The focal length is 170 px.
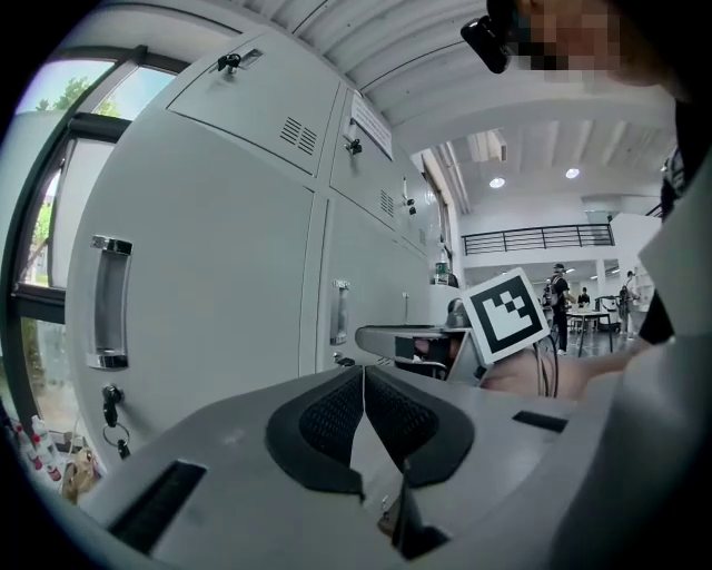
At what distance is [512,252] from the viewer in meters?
4.418

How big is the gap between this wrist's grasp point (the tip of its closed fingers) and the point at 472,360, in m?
0.085

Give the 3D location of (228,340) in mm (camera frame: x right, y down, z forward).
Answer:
(-141, 60, 151)

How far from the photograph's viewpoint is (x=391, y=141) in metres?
0.506

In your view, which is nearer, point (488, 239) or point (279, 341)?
point (279, 341)

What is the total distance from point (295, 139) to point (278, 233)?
18.0cm

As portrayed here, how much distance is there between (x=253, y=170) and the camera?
17.3 cm

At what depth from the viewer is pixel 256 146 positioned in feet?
0.580

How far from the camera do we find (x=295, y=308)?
0.228 m

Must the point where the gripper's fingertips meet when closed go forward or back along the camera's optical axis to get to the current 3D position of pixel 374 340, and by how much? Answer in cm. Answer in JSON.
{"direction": "forward", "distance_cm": 7.3}

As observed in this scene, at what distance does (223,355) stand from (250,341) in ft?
0.117

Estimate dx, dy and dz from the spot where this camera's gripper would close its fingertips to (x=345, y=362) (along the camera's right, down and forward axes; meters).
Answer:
(-0.032, 0.083, 0.169)

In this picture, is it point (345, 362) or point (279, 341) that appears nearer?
point (279, 341)

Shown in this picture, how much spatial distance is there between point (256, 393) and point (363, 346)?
144mm

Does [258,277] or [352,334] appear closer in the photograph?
[258,277]

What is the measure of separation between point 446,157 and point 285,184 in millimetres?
5409

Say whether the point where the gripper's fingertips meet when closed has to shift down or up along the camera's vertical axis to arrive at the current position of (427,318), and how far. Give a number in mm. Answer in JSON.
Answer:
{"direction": "down", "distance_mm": 93}

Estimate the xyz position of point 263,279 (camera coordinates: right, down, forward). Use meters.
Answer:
(-0.118, -0.006, 0.190)

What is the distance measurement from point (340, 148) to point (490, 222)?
6760mm

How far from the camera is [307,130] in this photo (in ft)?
0.794

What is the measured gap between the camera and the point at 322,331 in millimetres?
259

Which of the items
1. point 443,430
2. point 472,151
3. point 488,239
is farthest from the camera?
point 488,239

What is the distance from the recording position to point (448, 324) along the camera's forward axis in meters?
0.162

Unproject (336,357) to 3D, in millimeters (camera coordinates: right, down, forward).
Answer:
(-39, 126, 275)

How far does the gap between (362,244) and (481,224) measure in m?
6.625

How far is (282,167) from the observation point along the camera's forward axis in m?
0.210

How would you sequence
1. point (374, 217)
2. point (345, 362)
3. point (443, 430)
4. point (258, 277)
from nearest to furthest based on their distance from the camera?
point (443, 430) → point (258, 277) → point (345, 362) → point (374, 217)
